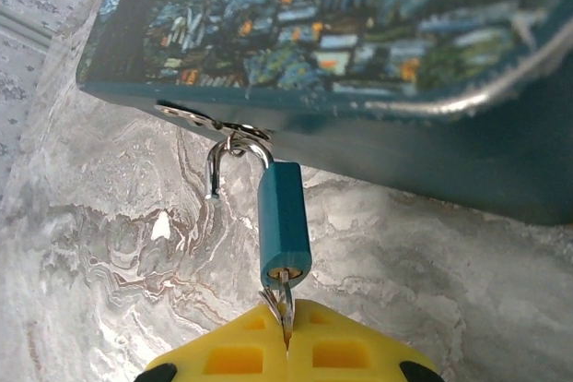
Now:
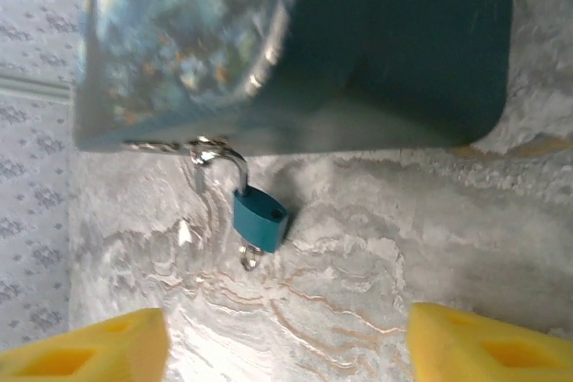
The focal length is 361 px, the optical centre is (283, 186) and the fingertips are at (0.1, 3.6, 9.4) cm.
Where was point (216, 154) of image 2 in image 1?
[257, 147]
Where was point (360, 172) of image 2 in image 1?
[425, 213]
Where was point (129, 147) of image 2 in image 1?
[159, 109]
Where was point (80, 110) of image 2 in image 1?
[96, 45]
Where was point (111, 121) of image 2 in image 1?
[152, 71]
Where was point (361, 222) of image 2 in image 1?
[414, 271]
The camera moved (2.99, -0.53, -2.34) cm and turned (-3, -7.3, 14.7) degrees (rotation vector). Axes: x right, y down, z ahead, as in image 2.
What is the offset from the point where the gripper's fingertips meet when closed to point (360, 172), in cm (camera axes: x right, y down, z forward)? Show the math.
Match in image 1: (425, 213)
Lens distortion: small
With the camera's turn undone = (425, 213) rotated by (3, 7.3, -14.7) degrees = (481, 150)
Disparity in x = 481 - 360 = 121 px
Pixels from centre = 481 - 283 = 198 px
Depth = (focal length * move right - pixels from centre * move ahead) / disparity = (361 * 2.99 - 198 * (-2.34)) / 121 = (1079.39 - (-463.32)) / 121 = 1542.71 / 121 = 12.7 cm
Right of the camera = (x - centre x) * depth / focal length = (360 - 283) * 12.7 / 361 = 2.7 cm
Down from the camera = (y - centre y) * depth / focal length = (172 - 186) * 12.7 / 361 = -0.5 cm
From the fingertips = (right, down, depth) - fingertips = (2.7, -0.5, 12.7) - (0.1, 3.6, 9.4) = (2.6, -4.1, 3.3) cm
Would the fingertips close on that exact spot? no
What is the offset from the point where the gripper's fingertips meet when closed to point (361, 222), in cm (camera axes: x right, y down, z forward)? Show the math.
Match in image 1: (414, 271)
Lens distortion: small
With the camera's turn undone = (414, 271) rotated by (3, 7.3, -14.7) degrees = (483, 212)
Disparity in x = 483 - 361 = 122 px
Pixels from centre = 483 - 283 = 200 px
Depth = (focal length * move right - pixels from centre * move ahead) / disparity = (361 * 2.99 - 200 * (-2.34)) / 122 = (1079.39 - (-468)) / 122 = 1547.39 / 122 = 12.7 cm
Right of the camera = (x - centre x) * depth / focal length = (361 - 283) * 12.7 / 361 = 2.7 cm
Down from the camera = (y - centre y) * depth / focal length = (222 - 186) * 12.7 / 361 = 1.3 cm
From the fingertips = (right, down, depth) - fingertips = (2.7, 1.3, 12.7) - (0.1, 3.6, 9.4) = (2.6, -2.3, 3.3) cm
Would the fingertips close on that exact spot? no
